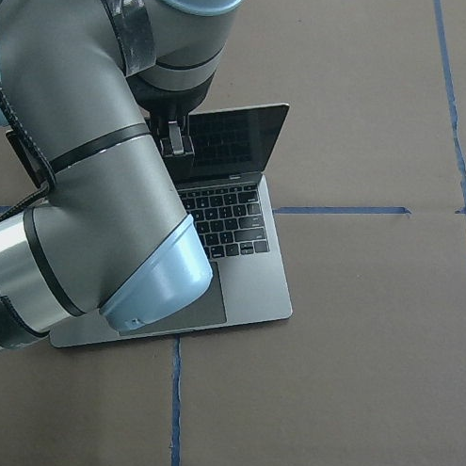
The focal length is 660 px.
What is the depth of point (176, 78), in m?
0.480
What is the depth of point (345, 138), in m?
0.941
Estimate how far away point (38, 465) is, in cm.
77.6
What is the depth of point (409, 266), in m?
0.870
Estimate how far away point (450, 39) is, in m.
1.004
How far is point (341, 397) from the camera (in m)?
0.810
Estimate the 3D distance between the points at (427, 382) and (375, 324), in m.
0.096
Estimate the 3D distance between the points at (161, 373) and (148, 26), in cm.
50.5
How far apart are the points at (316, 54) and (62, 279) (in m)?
0.742
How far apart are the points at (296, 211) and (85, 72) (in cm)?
56.3
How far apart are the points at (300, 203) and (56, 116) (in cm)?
57.4
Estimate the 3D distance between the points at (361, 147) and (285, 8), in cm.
27.0
